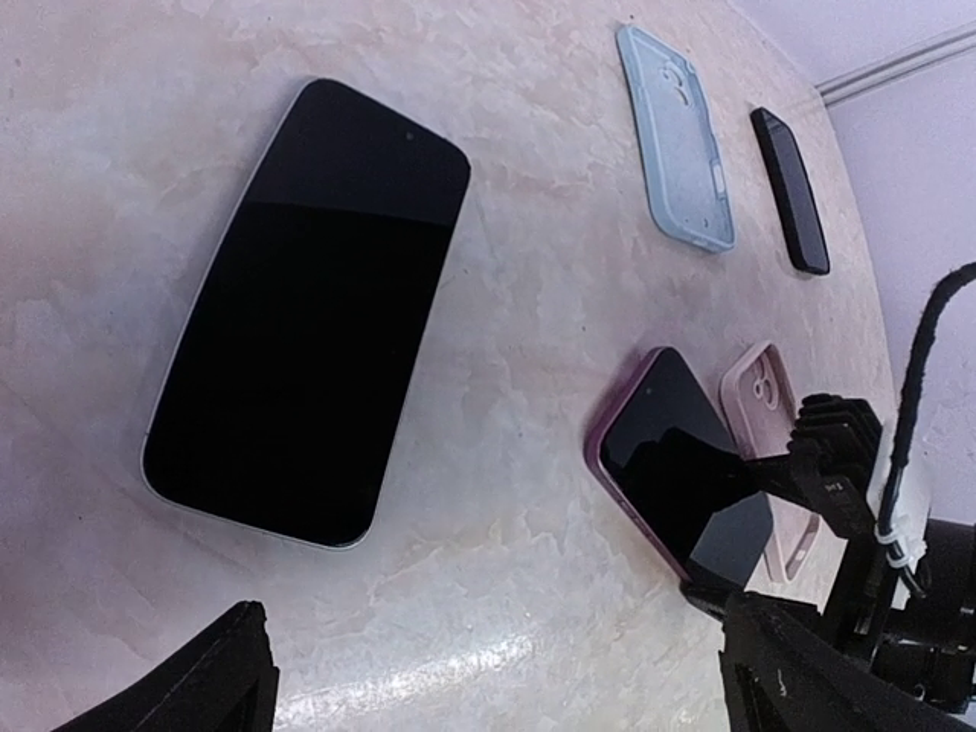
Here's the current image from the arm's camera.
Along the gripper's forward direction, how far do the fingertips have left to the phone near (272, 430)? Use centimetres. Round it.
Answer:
6 cm
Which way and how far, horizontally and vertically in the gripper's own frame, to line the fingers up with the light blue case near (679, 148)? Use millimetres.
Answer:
Right 117 mm, up 76 mm
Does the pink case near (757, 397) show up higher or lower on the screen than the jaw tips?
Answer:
Higher
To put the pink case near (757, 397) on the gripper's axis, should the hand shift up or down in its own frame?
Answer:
Down
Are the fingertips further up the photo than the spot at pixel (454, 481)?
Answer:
No
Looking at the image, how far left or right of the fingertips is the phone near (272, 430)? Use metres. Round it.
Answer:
Left 0.06 m
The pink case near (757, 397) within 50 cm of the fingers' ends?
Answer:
Yes
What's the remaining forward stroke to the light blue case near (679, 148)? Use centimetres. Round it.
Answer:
27 cm
